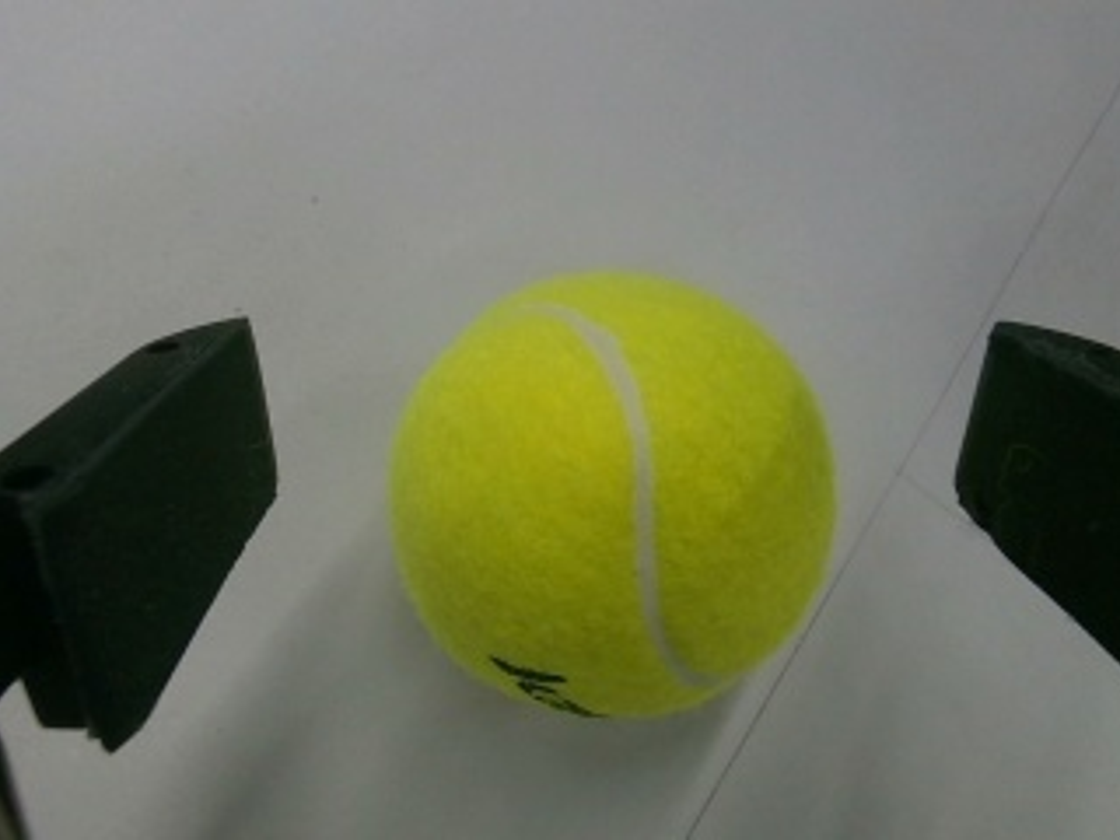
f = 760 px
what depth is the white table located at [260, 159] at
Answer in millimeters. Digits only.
167

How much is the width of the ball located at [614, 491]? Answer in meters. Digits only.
0.059

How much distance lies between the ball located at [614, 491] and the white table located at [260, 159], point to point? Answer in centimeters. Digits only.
12.8

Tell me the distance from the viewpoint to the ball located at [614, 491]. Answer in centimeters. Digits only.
8.6

